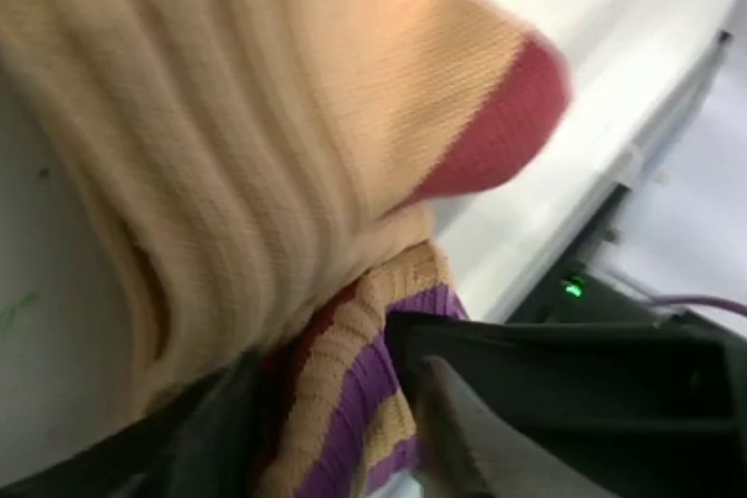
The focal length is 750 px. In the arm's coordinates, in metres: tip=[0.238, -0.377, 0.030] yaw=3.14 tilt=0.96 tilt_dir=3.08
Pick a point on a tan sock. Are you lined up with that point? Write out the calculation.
Tan sock: pixel (229, 18)
Spot straight below the gripper: (314, 355)
Offset right in the picture ≈ -0.001 m
Offset up in the picture ≈ 0.076 m
Picture right, in the arm's axes = (cos(yaw), sin(yaw)) = (cos(3.14), sin(3.14)) = (-1.000, 0.002)
Picture up, in the arm's axes = (-sin(yaw), cos(yaw)) = (-0.002, -1.000)
Move = offset right × picture right + offset up × picture up = -0.001 × (-1.000, 0.002) + 0.076 × (-0.002, -1.000) = (0.001, -0.076) m
New position = tip + move = (0.238, -0.377) + (0.001, -0.076) = (0.239, -0.453) m
Length of the move = √(0.001² + (-0.076)²) = 0.076 m
Lined up (within 0.02 m)? 0.076 ≥ 0.02, so no
